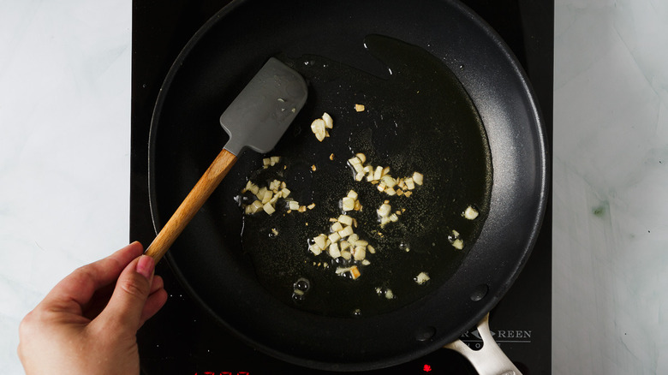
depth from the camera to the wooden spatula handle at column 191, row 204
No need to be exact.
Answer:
It's about 0.42 m away.
